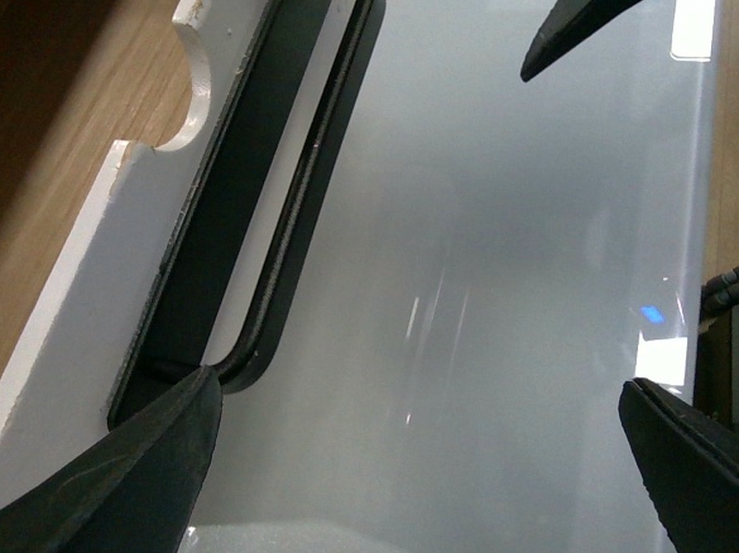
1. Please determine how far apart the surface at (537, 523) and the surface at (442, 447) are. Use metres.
The surface at (442, 447) lies at a distance from the surface at (537, 523) of about 0.060 m.
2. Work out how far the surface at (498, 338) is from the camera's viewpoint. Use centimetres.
The surface at (498, 338) has a depth from the camera of 29.3 cm.
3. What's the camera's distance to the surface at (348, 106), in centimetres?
In camera coordinates, the surface at (348, 106) has a depth of 17.1 cm.
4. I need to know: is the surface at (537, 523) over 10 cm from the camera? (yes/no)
Yes.
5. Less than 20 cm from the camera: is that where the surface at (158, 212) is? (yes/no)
Yes.
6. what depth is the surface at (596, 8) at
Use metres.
The z-distance from the camera to the surface at (596, 8) is 0.136 m.
